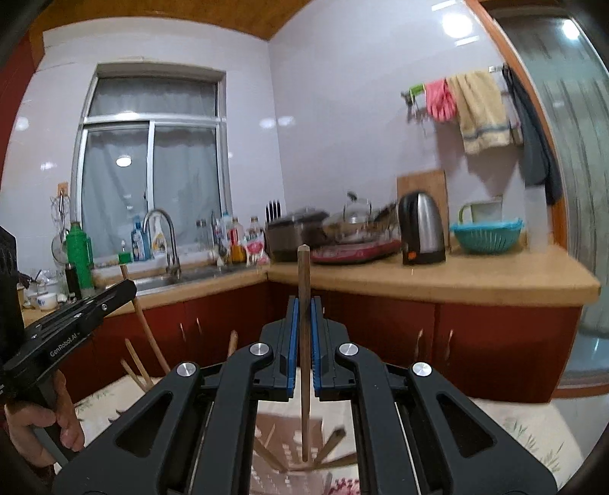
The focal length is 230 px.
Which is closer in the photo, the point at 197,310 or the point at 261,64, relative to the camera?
the point at 197,310

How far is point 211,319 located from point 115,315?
380 millimetres

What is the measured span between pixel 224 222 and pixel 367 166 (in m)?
0.89

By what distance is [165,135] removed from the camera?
4.404ft

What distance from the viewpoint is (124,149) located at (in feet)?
3.81

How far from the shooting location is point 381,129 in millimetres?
1078

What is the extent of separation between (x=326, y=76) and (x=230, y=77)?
81.1 cm

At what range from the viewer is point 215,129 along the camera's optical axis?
157.2cm

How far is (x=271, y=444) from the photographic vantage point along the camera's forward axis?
0.21 metres

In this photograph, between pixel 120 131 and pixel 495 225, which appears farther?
pixel 120 131

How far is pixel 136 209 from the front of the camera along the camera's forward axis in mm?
1227

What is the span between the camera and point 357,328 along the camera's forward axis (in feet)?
2.16

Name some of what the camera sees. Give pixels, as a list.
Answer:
- floral tablecloth (513,430)
- holder (289,453)

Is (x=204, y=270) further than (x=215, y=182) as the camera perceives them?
No

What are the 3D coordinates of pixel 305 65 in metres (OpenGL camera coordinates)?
(0.004, 1.360, -1.396)

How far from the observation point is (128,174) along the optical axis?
119.6cm

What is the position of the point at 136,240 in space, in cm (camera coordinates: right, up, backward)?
(-95.6, 3.0, -109.0)

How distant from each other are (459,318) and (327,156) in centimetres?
121.8
